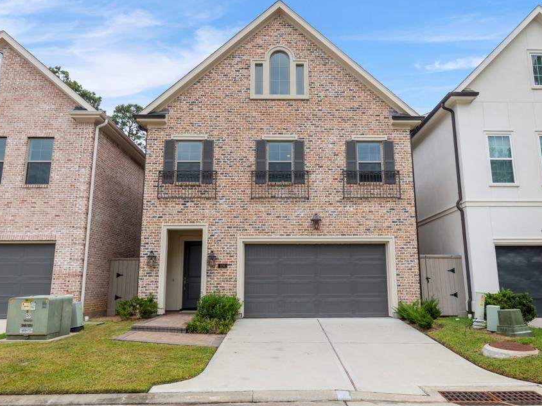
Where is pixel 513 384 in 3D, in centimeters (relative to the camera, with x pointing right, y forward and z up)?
(377, 573, -282)

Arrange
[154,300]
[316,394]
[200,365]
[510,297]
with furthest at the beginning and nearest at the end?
[154,300] > [510,297] > [200,365] > [316,394]

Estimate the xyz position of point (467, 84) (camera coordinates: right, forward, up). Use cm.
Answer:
(635, 1204, 385)

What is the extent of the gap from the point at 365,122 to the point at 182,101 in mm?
5956

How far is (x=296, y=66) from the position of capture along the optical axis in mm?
12528

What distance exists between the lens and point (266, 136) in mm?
11956

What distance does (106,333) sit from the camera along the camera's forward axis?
352 inches

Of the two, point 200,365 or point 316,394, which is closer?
point 316,394

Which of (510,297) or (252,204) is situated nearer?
(510,297)

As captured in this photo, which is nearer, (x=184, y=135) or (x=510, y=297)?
(x=510, y=297)

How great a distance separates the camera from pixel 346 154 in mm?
11848

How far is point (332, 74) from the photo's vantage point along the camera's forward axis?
12410mm

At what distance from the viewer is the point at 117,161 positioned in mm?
13774

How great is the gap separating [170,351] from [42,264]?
646 centimetres

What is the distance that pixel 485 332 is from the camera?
865 centimetres

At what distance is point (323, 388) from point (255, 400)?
1055 millimetres

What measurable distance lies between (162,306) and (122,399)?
6263 mm

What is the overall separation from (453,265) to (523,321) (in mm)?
3079

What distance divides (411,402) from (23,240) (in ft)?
37.2

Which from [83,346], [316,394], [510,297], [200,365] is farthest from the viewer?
[510,297]

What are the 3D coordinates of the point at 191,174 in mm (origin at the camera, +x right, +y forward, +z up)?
(-2450, 11737, 877)

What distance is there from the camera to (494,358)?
679 cm

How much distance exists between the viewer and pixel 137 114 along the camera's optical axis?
12.1 m
